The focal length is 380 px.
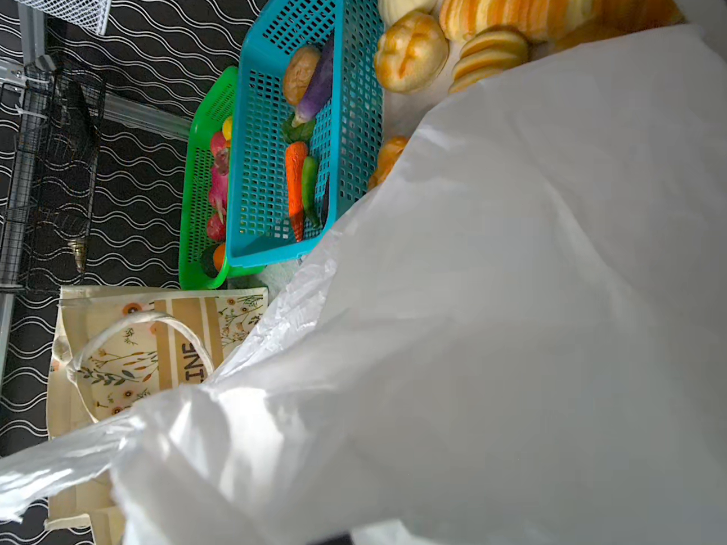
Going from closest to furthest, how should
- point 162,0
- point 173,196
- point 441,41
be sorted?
point 441,41 → point 162,0 → point 173,196

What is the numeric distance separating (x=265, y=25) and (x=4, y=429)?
0.744 metres

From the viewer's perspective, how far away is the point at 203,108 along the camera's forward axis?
0.732 m

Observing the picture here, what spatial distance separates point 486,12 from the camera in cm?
33.8

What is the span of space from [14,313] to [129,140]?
0.381 meters

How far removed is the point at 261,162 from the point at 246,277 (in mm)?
221

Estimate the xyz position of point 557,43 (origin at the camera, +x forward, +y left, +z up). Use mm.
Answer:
(304, -142, 162)

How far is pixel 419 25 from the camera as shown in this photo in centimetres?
38.5

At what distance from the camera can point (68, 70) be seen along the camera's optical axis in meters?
0.593

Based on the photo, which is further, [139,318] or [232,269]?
[232,269]

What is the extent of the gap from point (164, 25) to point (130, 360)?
0.488 meters

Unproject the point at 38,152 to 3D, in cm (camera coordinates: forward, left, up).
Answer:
(60.0, 59.6, 20.6)

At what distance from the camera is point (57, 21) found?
20.06 inches

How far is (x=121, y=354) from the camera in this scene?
0.500m

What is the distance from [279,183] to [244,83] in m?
0.158

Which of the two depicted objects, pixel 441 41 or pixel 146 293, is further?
pixel 146 293

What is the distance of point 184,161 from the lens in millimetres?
803

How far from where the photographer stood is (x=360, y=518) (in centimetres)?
11.0

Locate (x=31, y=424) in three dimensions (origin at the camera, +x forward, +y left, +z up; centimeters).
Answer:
(57.6, 57.2, -24.8)

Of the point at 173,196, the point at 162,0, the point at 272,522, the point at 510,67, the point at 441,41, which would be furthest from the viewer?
the point at 173,196

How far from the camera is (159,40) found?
1.863 feet

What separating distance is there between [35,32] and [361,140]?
1.717 ft

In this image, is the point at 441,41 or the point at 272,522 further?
the point at 441,41
